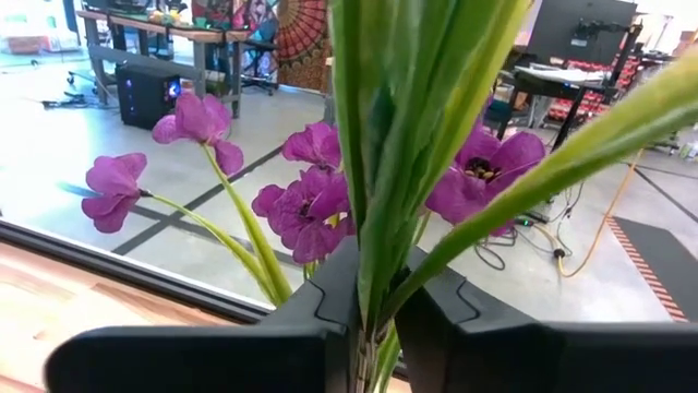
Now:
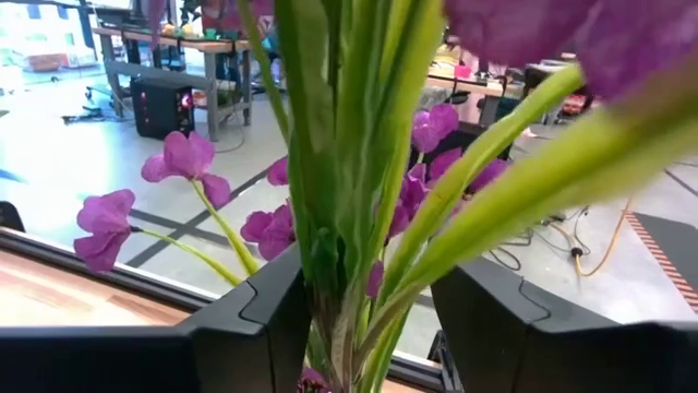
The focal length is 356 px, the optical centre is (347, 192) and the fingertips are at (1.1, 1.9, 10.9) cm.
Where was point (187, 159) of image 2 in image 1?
[199, 122]
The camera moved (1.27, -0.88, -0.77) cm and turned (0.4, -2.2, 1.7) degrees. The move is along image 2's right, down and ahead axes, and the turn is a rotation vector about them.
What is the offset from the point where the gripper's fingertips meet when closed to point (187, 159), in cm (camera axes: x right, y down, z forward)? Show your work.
Same point in image 1: (199, 122)
Lens distortion: small
Corrected for the turn = (199, 122) rotated by (-0.4, 2.2, -1.7) degrees = (213, 130)
Shift in y = 130 - 159 = -29 px
Pixels from centre = 130 - 192 = -62 px
Depth = (focal length * move down - pixels from centre * move ahead) / shift = (356 * (-0.88) - (-62) * (-0.77)) / (-29) = (-313.28 - 47.74) / (-29) = -361.02 / (-29) = 12.4 cm
Right of the camera = (x - centre x) * depth / focal length = (187 - 347) * 12.4 / 356 = -5.6 cm
Down from the camera = (y - centre y) * depth / focal length = (159 - 192) * 12.4 / 356 = -1.1 cm
From the fingertips = (right, down, depth) - fingertips = (-5.6, -1.1, 12.4) - (1.1, 1.9, 10.9) = (-6.7, -3.0, 1.5) cm
Is that point where the fingertips would close? no
